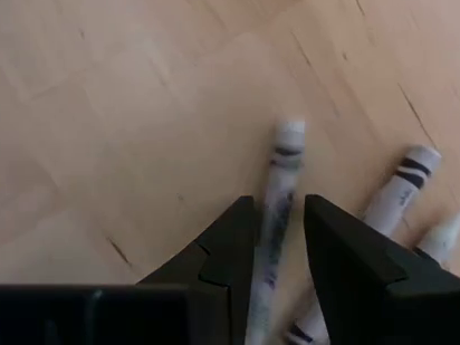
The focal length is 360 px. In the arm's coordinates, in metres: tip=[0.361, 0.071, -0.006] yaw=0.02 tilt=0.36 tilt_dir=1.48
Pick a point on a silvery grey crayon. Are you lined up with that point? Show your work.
Silvery grey crayon: at (285, 155)
Spot straight below the gripper: (284, 207)
Error right in the picture ≈ 0.000 m
Error up in the picture ≈ 0.016 m
Picture right, in the arm's axes = (cos(yaw), sin(yaw)) = (cos(0.02), sin(0.02)) = (1.000, 0.020)
Picture up, in the arm's axes = (-sin(yaw), cos(yaw)) = (-0.020, 1.000)
Move = error right × picture right + error up × picture up = 0.000 × (1.000, 0.020) + 0.016 × (-0.020, 1.000) = (0.000, 0.016) m
Goal = tip + move = (0.361, 0.071) + (0.000, 0.016) = (0.361, 0.087) m
Length of the move = √(0.000² + 0.016²) = 0.016 m
Lined up (within 0.02 m)? 0.016 < 0.02, so yes
